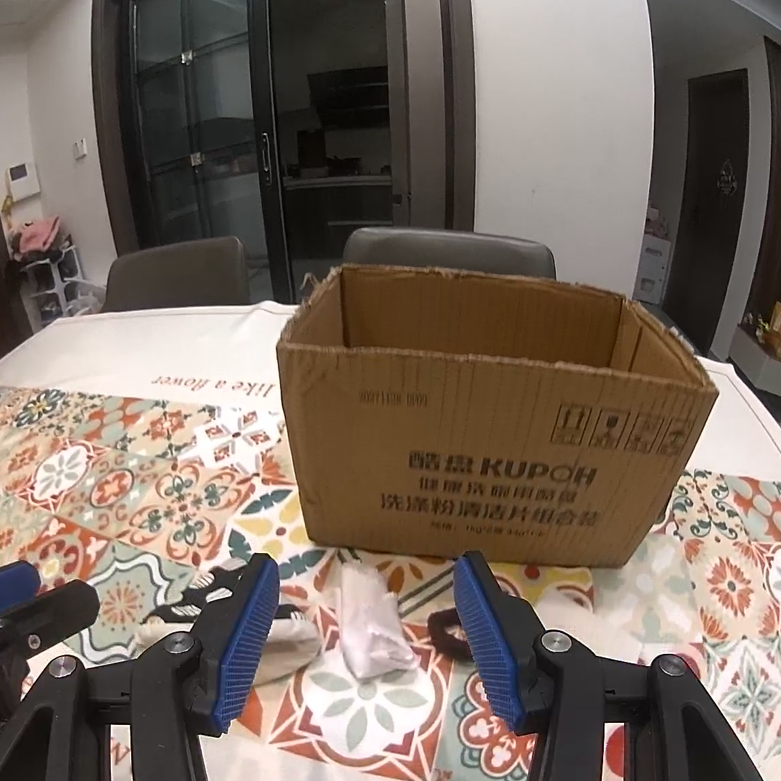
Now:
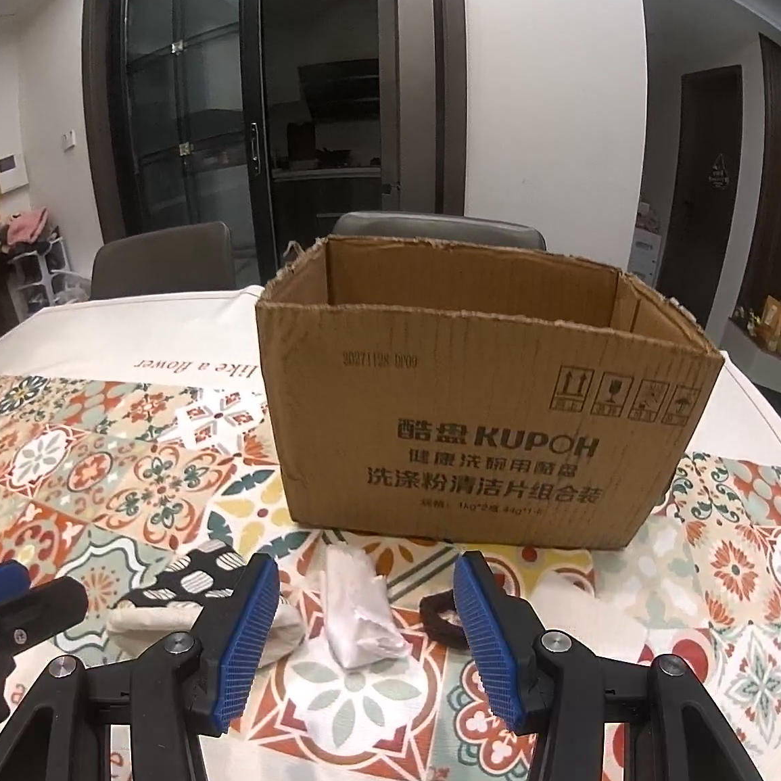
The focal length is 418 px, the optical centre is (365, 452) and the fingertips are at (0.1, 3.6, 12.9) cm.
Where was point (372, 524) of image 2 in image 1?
[384, 544]
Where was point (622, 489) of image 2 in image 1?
[619, 513]
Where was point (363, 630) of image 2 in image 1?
[376, 643]
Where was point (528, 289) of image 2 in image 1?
[534, 318]
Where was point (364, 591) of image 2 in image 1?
[377, 607]
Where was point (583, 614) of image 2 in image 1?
[581, 627]
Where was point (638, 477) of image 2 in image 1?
[635, 502]
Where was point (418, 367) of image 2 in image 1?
[428, 405]
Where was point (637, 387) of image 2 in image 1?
[633, 421]
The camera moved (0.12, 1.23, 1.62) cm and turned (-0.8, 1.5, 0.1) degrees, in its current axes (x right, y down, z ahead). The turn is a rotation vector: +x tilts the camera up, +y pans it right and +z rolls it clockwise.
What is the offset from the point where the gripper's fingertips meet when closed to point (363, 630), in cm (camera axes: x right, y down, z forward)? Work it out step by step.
Same point in image 1: (376, 643)
Lens distortion: small
Without the rotation = (376, 643) rotated by (0.8, -1.5, -0.1) degrees = (365, 636)
Disparity in y = 636 - 630 = 6 px, too small to triangulate
Estimated depth ~ 19.6 cm
Right of the camera ~ -0.1 cm
Down from the camera ~ 8.9 cm
Offset = (right, down, depth) - fingertips = (-0.1, 8.9, 19.6) - (0.1, 3.6, 12.9) = (-0.2, 5.3, 6.7) cm
Would closing now pinch that exact spot? no
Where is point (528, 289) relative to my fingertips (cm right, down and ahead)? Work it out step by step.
Same point in image 1: (534, 318)
Lens distortion: too large to triangulate
Estimated depth ~ 27.5 cm
Right of the camera ~ 12.0 cm
Down from the camera ~ -12.1 cm
Offset = (right, down, depth) - fingertips = (12.0, -12.1, 27.5) - (0.1, 3.6, 12.9) = (11.9, -15.7, 14.6) cm
Would closing now pinch that exact spot? no
